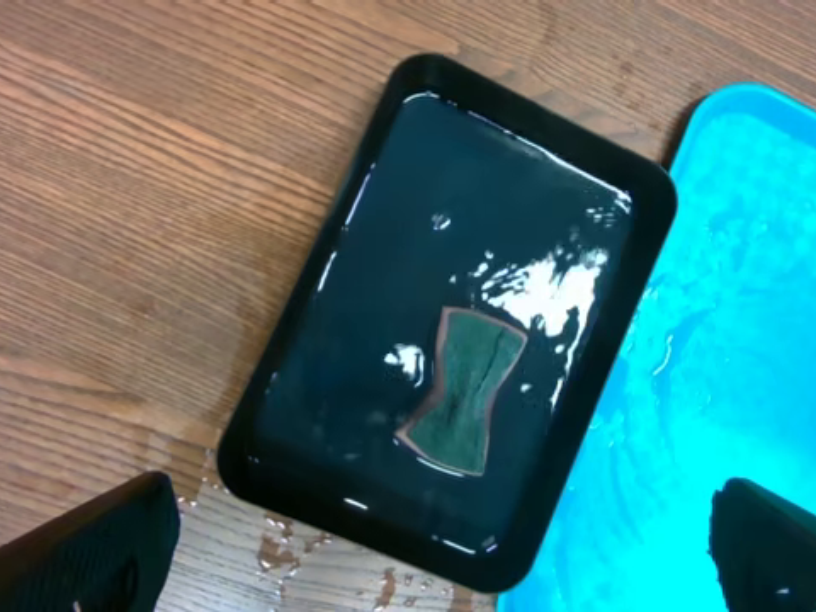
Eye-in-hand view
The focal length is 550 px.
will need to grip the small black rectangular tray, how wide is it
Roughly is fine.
Around 0.19 m, I'd say.
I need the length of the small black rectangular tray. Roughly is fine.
It's 0.28 m long.
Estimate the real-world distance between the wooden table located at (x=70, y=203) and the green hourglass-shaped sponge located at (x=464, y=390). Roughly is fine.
Approximately 0.26 m.
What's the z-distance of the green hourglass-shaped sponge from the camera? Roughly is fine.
It's roughly 0.33 m from the lens.
